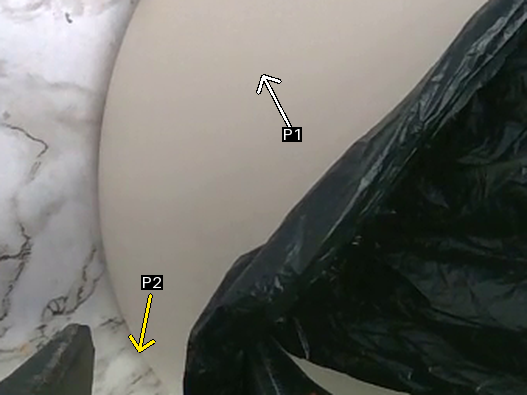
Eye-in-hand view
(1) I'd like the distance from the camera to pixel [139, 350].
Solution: Maybe 220 millimetres.
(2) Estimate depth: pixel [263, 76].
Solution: 156 millimetres from the camera.
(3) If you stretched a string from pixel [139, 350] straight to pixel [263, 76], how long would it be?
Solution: Around 110 millimetres.
